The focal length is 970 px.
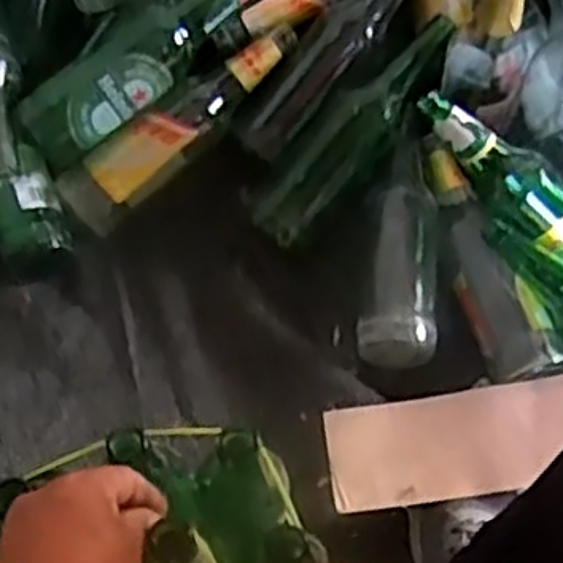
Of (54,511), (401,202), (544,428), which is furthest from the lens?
(401,202)

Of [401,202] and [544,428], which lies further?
[401,202]

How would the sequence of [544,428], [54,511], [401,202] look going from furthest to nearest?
1. [401,202]
2. [544,428]
3. [54,511]

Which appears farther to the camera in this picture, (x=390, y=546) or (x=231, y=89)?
(x=231, y=89)

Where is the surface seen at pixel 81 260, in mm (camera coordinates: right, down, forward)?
(-185, -20, 897)

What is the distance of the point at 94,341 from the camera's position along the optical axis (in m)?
0.878

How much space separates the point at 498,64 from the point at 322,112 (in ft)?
0.557

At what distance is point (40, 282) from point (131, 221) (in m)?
0.101

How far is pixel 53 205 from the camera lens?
2.865ft

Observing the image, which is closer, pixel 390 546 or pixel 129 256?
pixel 390 546

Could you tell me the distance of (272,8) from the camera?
2.912ft

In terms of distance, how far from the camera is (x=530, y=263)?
83.1 cm

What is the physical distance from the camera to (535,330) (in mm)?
824

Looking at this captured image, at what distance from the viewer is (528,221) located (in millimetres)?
842

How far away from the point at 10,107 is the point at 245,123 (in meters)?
0.211

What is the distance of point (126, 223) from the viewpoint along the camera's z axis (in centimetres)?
90.3

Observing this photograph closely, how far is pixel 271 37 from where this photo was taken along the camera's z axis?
89.1cm

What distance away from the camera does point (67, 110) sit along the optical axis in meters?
0.829

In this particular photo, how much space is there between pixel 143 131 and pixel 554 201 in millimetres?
366

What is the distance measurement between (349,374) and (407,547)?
152 millimetres

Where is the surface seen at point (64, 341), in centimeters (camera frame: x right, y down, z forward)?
(-19.7, 5.4, 87.6)

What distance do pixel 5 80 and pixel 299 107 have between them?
27.0cm

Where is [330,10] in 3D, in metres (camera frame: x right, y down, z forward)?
(0.046, -0.257, 0.915)
